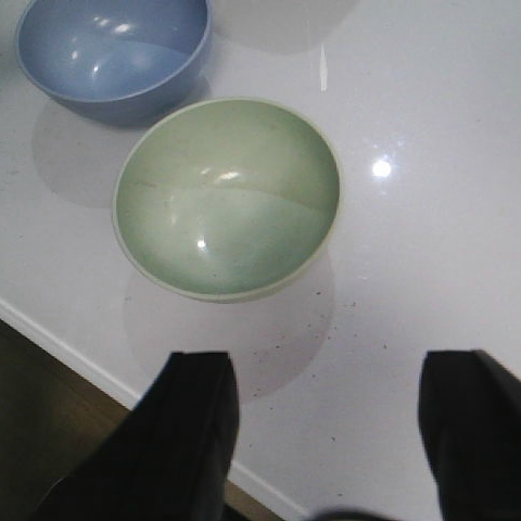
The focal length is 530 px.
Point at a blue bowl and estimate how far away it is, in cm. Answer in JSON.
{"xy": [113, 53], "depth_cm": 43.3}
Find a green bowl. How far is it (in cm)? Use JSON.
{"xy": [227, 198], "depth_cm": 35.7}
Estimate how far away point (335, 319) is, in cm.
33.6
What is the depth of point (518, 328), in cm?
33.0
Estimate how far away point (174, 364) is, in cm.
10.6
